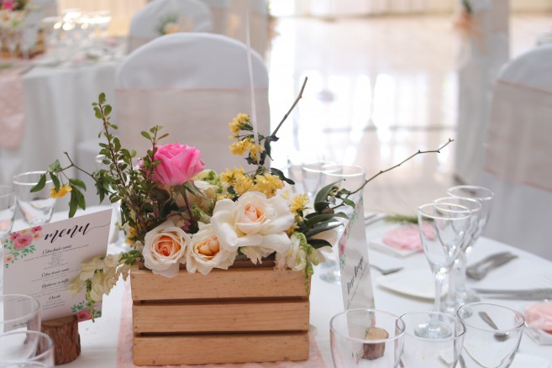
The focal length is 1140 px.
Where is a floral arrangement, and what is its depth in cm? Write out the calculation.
Position in the image: (202, 206)
Edge pixels: (33, 188), (439, 150)
Size in the image = √((439 − 33)² + (188 − 150)²) = 408 px
True size ≈ 50.9 cm
Depth = focal length × true size ÷ size in the image = 1140 × 50.9 ÷ 408 = 142.2 cm
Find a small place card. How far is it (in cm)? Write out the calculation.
Position in the image: (355, 261)
Edge pixels: (354, 202), (357, 307)
Size in the image = √((357 − 354)² + (307 − 202)²) = 105 px
True size ≈ 13.2 cm
Depth = focal length × true size ÷ size in the image = 1140 × 13.2 ÷ 105 = 143.3 cm
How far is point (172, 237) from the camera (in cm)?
141.3
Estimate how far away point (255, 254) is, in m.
1.408
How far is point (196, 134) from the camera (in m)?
2.282
